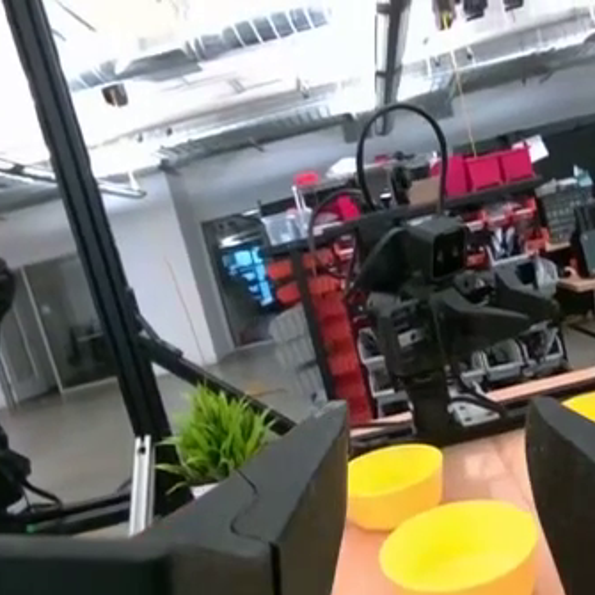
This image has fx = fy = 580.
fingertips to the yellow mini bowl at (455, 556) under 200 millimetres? nope
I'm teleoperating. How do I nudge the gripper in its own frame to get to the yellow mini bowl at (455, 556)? right by 51 millimetres / down by 284 millimetres / forward by 271 millimetres
